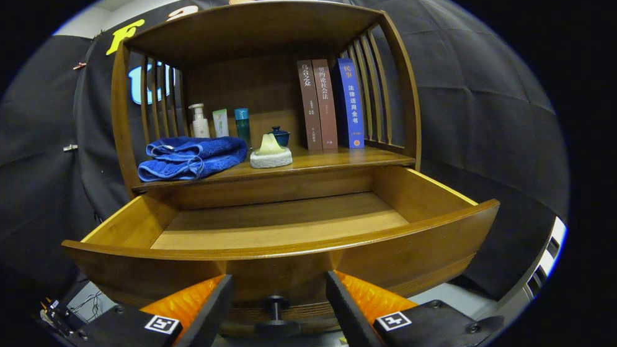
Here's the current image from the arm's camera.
The camera sees the folded blue towel @ 190,157 at a depth of 12.2 inches.
The picture puts the white pump bottle @ 199,121 at a depth of 19.3 inches.
Measured in 3D, the distance from the teal bottle @ 242,124 to the white pump bottle @ 199,121 is 4.9 inches.
